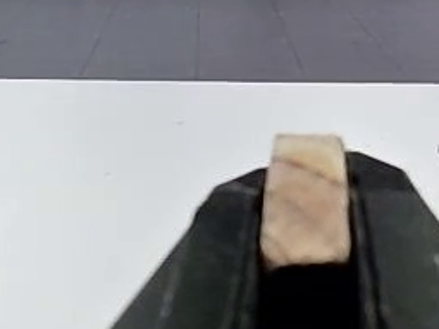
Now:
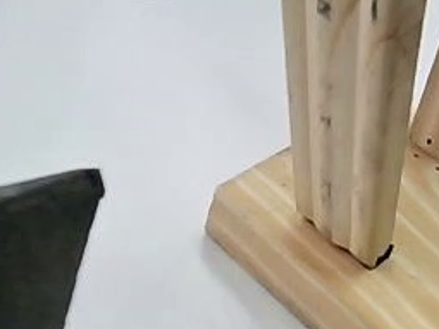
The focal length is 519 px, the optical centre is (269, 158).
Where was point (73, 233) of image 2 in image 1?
on the gripper
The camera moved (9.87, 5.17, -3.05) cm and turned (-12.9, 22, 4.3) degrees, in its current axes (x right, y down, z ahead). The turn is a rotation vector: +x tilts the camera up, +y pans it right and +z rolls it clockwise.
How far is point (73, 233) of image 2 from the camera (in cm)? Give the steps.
Match in image 1: it moves with the camera, so can't triangulate
Estimated depth ≈ 8.9 cm
